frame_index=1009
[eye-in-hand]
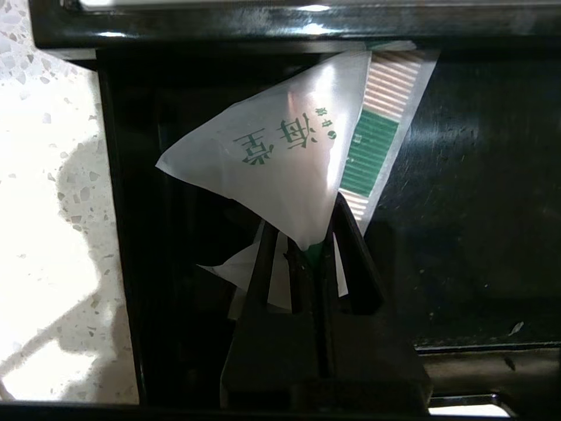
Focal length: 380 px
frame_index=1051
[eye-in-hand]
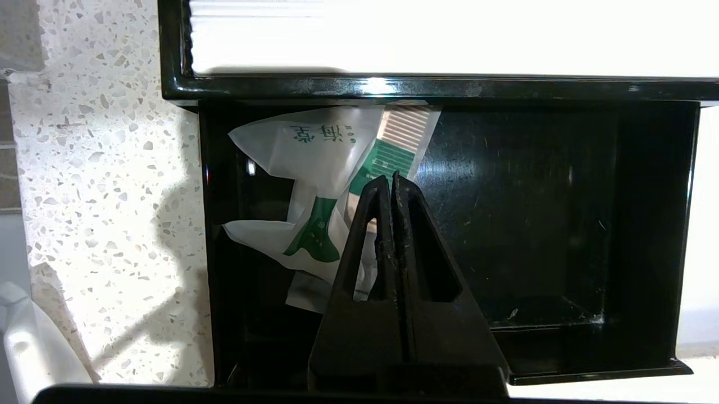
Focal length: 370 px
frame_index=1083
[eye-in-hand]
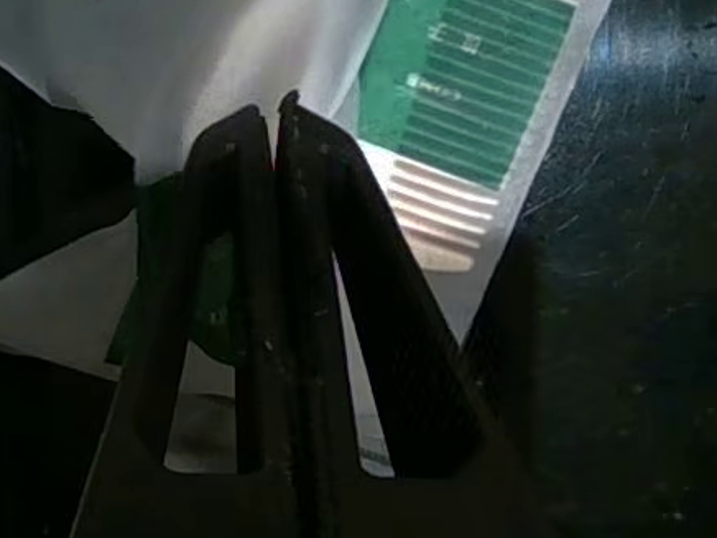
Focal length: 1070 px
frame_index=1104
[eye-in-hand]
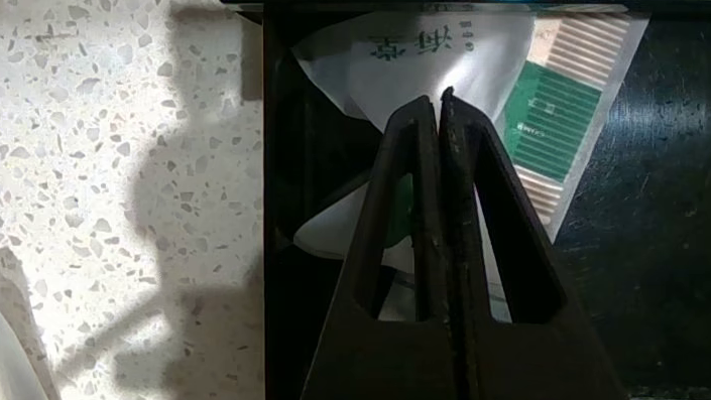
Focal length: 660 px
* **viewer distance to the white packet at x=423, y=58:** 0.167 m
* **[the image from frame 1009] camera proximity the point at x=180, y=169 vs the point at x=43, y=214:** the point at x=180, y=169
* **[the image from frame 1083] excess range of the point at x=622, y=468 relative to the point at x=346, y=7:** 0.037 m
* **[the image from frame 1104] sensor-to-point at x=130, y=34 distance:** 0.209 m
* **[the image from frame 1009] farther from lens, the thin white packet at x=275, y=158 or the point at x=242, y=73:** the point at x=242, y=73
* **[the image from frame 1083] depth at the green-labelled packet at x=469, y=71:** 0.158 m
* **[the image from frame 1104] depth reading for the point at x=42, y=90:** 0.213 m
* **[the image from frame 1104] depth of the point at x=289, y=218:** 0.179 m
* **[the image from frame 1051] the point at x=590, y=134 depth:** 0.186 m
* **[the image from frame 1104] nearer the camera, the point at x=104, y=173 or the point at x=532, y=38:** the point at x=532, y=38
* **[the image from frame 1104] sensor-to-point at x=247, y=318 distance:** 0.215 m
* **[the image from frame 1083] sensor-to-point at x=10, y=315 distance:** 0.149 m
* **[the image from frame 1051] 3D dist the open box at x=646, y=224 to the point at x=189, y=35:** 0.212 m
